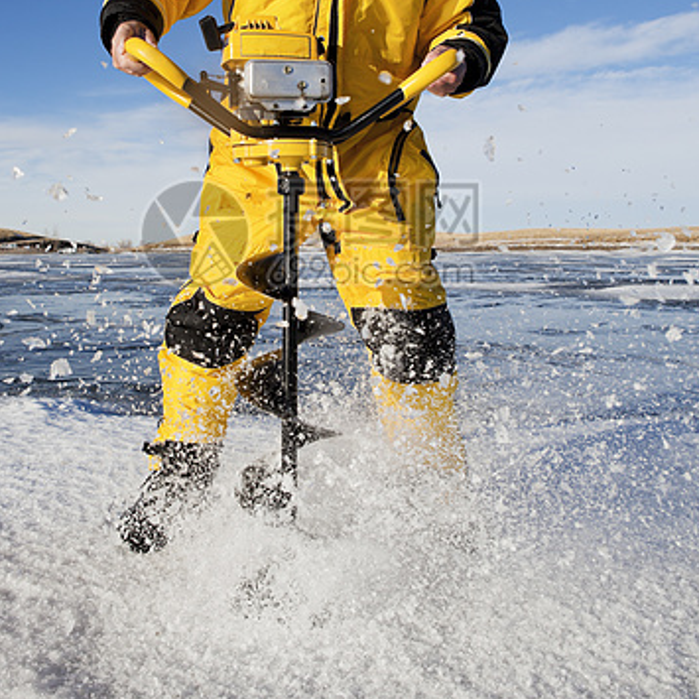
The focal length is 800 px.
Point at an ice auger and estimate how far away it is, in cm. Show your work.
Pixel: (284, 142)
Opposite edges: (268, 20), (288, 512)
Size in pixels = √((288 - 268)² + (512 - 20)²) = 492 px
Real size ≈ 94.8 cm
Depth = focal length × real size / size in pixels = 800 × 94.8 / 492 = 154.1 cm
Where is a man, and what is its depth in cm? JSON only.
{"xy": [373, 30], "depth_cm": 167.8}
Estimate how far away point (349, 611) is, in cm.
125.5
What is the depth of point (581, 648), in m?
1.170
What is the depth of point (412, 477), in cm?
162.3
